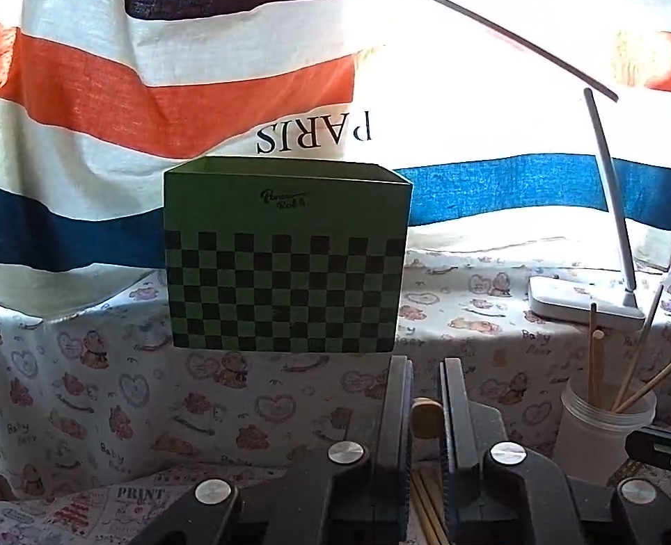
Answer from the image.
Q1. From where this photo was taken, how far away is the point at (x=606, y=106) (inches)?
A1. 13.7

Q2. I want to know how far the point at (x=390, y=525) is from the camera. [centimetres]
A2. 6.6

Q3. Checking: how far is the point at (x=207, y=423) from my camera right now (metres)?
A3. 0.364

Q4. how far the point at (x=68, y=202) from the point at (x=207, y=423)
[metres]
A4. 0.227

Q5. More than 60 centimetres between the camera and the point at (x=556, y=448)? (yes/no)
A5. No

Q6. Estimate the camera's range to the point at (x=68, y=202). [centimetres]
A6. 30.8

